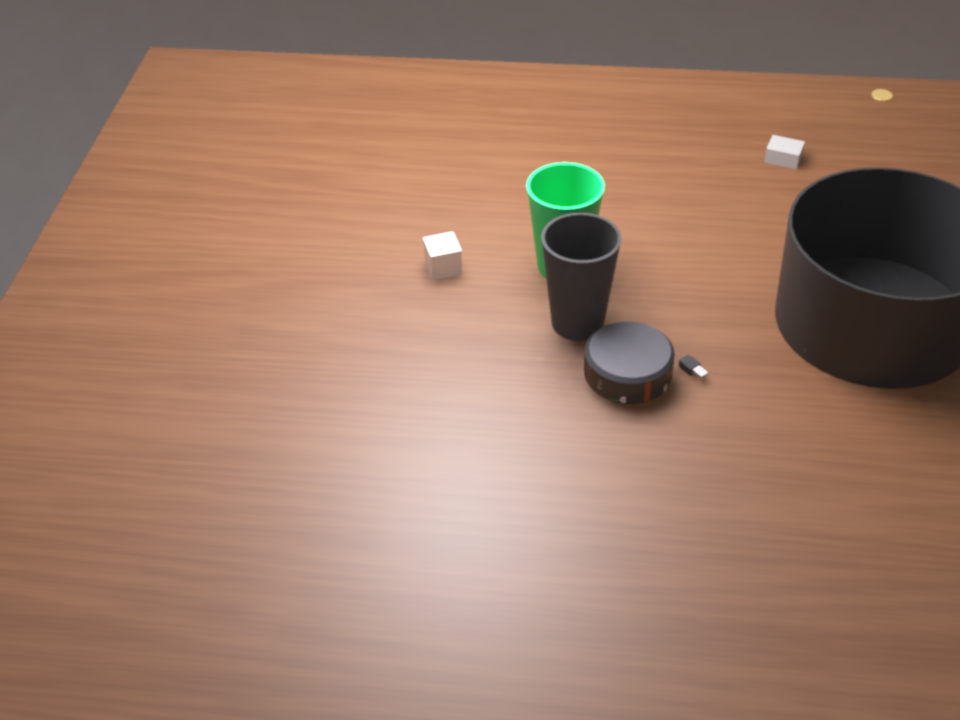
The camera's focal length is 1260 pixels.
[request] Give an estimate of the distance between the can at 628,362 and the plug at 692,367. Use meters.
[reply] The distance is about 0.07m.
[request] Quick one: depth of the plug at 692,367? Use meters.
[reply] 1.21m.
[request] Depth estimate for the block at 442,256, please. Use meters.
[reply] The block at 442,256 sits about 1.31m away.
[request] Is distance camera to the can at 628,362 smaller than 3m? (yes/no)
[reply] Yes
